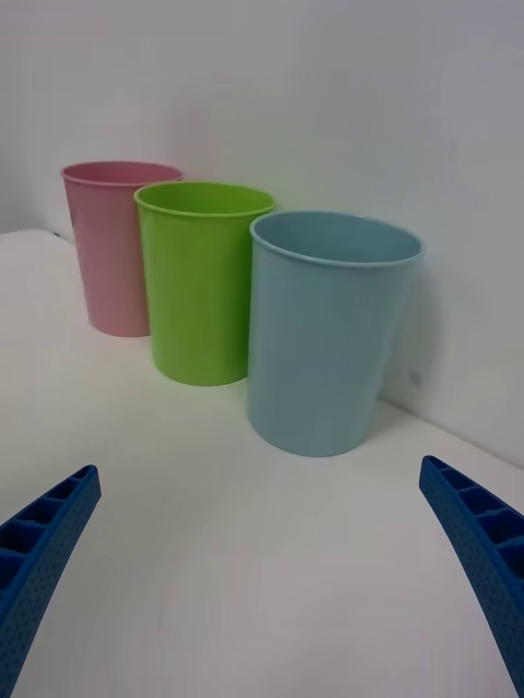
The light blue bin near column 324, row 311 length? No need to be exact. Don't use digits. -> twenty-six centimetres
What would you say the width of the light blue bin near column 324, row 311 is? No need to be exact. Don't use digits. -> fourteen centimetres
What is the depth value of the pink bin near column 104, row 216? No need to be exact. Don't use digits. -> fifty-four centimetres
